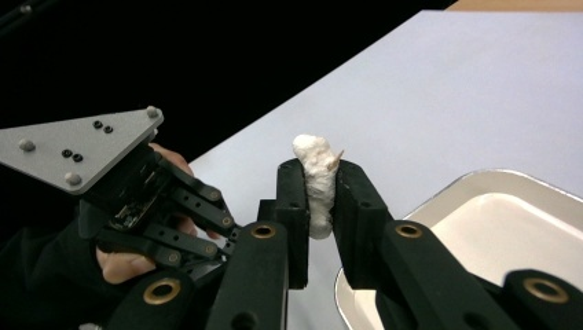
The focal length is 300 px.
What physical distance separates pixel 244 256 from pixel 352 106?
1.155ft

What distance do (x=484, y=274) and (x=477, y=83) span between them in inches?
8.42

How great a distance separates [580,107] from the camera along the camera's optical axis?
0.229m

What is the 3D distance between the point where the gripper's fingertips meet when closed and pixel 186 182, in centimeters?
12.2

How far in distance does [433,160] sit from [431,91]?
0.113 m

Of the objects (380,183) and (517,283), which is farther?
(380,183)

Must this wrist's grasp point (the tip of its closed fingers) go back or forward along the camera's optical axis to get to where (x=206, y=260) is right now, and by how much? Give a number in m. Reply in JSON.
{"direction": "forward", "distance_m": 0.071}

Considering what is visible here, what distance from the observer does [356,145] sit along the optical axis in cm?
32.7

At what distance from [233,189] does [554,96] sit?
33.3 cm

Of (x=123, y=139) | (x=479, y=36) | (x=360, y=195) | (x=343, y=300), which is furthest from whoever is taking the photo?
(x=479, y=36)

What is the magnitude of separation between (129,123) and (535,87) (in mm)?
327

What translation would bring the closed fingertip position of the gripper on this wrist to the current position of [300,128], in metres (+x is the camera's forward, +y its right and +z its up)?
(0.298, 0.004, 0.056)

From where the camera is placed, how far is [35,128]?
0.507ft

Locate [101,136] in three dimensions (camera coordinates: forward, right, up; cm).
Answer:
(15.6, -10.0, 1.5)

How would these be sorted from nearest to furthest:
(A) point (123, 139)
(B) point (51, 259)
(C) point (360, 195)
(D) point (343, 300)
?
1. (C) point (360, 195)
2. (A) point (123, 139)
3. (D) point (343, 300)
4. (B) point (51, 259)

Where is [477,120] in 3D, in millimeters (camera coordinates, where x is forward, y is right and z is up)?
(270, 170, 40)

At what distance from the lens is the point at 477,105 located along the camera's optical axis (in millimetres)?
284

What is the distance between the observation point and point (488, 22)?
0.382 meters

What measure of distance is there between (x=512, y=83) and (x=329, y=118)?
0.645ft

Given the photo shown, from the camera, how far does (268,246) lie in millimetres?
66

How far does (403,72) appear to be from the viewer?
0.392m

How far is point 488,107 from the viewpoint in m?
0.274

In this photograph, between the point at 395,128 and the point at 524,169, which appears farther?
the point at 395,128

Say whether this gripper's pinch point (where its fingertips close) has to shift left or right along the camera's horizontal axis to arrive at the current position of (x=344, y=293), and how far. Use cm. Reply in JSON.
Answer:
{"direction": "right", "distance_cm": 2.7}

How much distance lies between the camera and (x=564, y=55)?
0.909ft

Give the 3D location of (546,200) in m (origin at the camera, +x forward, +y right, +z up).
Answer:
(0.180, 0.155, -0.022)

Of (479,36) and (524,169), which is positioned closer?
(524,169)
